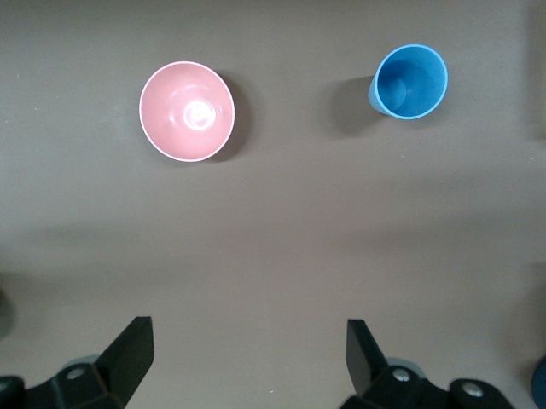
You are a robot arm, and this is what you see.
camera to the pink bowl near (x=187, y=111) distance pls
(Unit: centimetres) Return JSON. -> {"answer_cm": 49.8}
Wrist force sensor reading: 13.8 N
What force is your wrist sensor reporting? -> 13.8 N
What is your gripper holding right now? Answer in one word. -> Nothing
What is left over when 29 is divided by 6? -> A remainder of 5
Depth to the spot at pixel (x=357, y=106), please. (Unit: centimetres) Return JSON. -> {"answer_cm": 49.2}
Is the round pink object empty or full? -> It is empty.
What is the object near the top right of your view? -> It is a blue cup.
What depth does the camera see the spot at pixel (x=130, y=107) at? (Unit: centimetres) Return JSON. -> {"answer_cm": 51.5}
